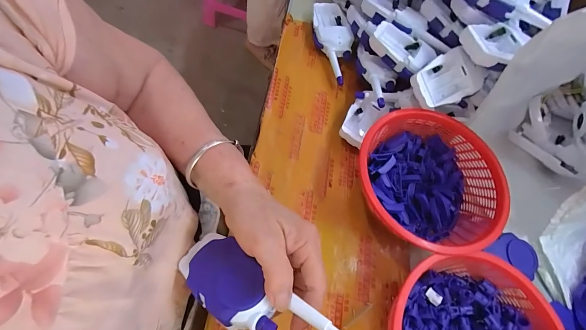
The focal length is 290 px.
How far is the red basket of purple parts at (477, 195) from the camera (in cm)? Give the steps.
Edge pixels: (361, 180), (507, 180)
True size ~ 19.0 cm
Size in the image = 507 - 361 = 146 px
Distance = focal length * true size / size in the image = 290 * 19.0 / 146 = 37.7 cm
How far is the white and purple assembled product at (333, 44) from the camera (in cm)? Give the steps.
Edge pixels: (315, 3), (341, 85)
True size ~ 14.7 cm
Size in the image = sqrt((341 - 315)**2 + (85 - 3)**2) = 86 px
Distance = focal length * true size / size in the image = 290 * 14.7 / 86 = 49.6 cm
